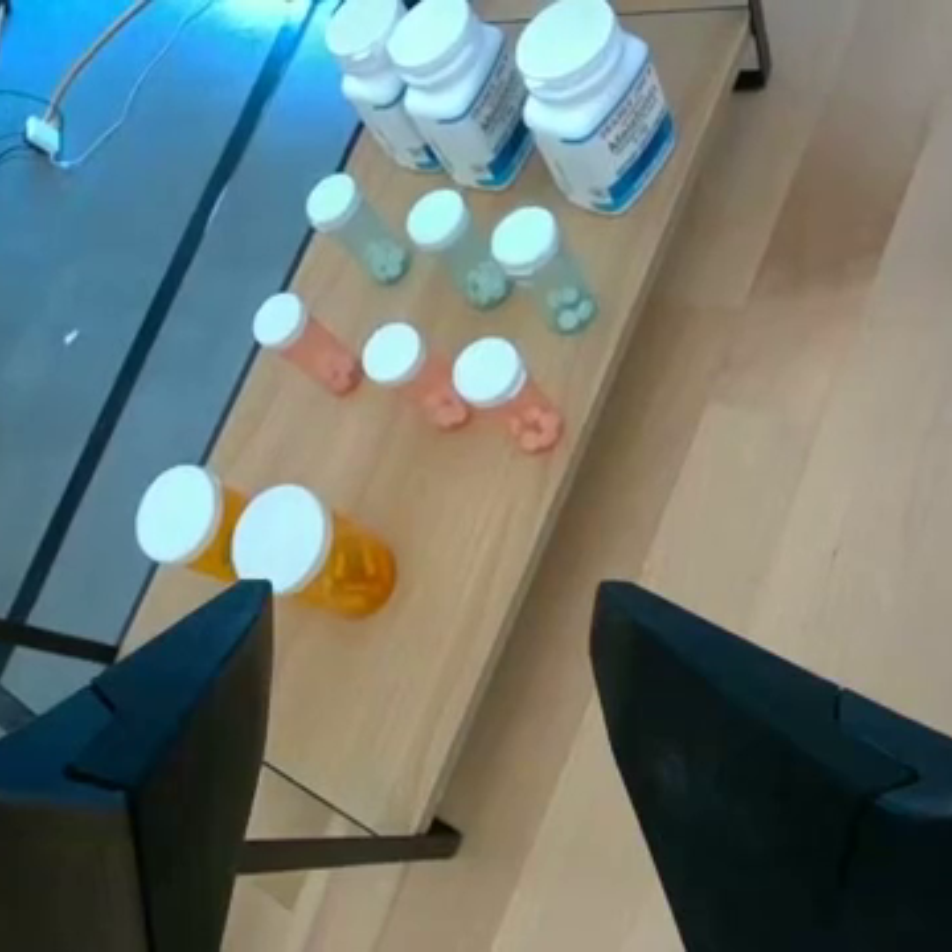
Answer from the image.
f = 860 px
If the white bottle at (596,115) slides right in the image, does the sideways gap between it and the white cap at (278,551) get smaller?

no

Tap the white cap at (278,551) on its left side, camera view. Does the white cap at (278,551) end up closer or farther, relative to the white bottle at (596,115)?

closer

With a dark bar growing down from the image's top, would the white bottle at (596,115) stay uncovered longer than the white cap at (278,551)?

no

